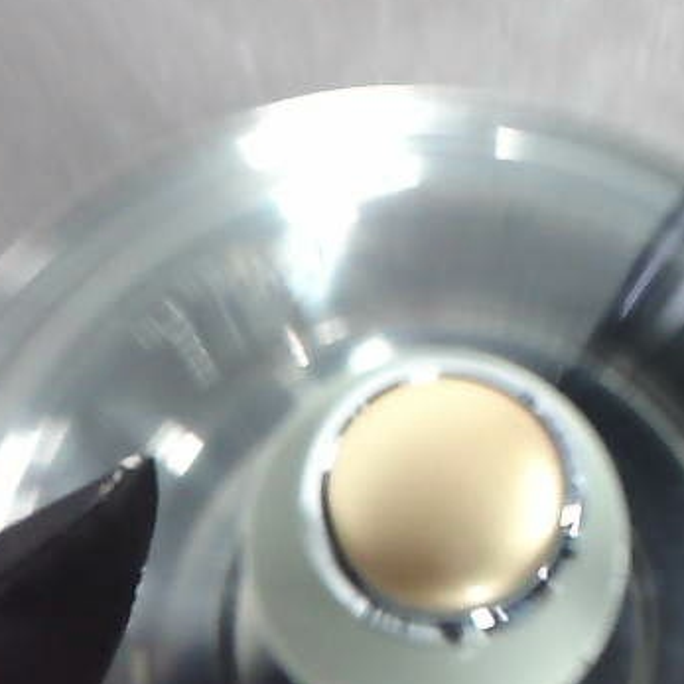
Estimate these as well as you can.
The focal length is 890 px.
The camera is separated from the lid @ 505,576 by 0.146 meters.
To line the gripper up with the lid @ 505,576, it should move 0.008 meters to the right and 0.021 meters down.
